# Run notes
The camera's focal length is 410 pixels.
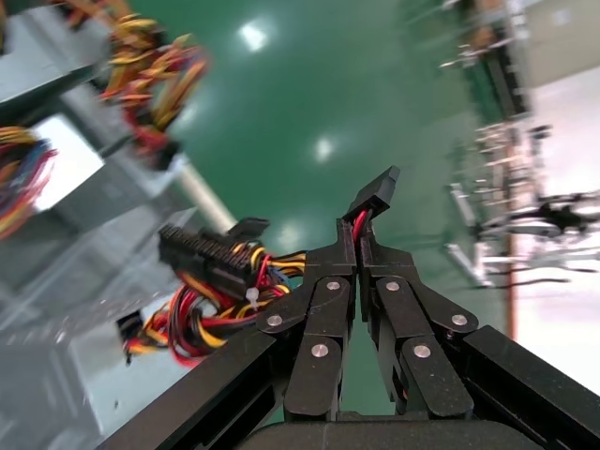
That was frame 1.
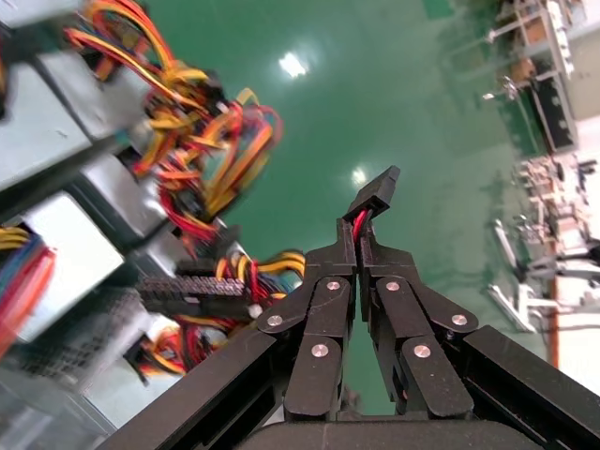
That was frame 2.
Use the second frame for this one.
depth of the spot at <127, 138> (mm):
347
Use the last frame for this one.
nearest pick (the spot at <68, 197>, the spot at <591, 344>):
spot at <68, 197>
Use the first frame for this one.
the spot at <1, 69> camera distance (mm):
404
